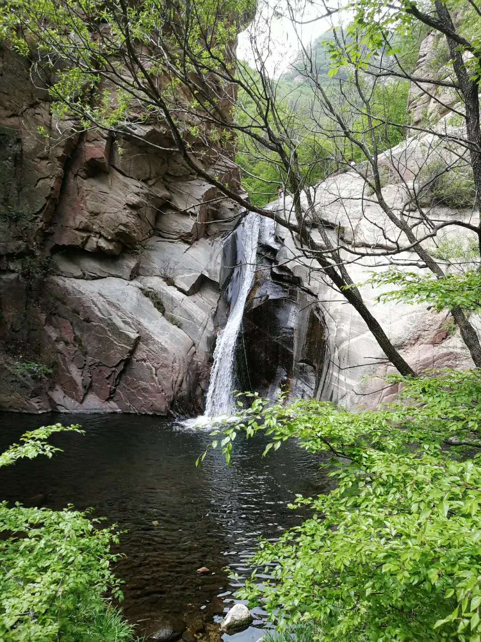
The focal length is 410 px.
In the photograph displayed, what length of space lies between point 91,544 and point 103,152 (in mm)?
14584

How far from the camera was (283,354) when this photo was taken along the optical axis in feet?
47.3

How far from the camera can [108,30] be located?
626 inches

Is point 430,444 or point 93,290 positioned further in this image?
point 93,290

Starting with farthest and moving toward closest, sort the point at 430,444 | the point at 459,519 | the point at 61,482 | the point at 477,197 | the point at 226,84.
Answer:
the point at 226,84 > the point at 61,482 > the point at 477,197 > the point at 430,444 > the point at 459,519

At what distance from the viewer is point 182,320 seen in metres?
15.4

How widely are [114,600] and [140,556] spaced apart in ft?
3.05

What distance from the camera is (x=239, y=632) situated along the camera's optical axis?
4.21 metres

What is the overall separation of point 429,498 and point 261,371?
41.5 feet

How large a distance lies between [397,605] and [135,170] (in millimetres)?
16663

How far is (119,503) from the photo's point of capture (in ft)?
23.0

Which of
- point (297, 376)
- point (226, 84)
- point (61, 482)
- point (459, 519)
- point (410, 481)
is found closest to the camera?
point (459, 519)

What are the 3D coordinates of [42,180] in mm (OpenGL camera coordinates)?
(-7030, 4963, -14352)

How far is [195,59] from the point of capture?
18.2ft

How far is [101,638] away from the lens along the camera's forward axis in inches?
128

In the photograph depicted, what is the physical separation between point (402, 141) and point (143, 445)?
10.1 metres

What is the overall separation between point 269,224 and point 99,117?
10405mm

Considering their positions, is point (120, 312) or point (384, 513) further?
point (120, 312)

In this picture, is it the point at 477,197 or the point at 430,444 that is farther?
the point at 477,197

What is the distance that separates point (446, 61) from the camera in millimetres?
10969

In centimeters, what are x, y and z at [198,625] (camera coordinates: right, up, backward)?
(-44, -322, -429)

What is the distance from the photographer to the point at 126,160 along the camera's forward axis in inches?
628

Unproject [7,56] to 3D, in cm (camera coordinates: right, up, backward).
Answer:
(-789, 896, -1373)
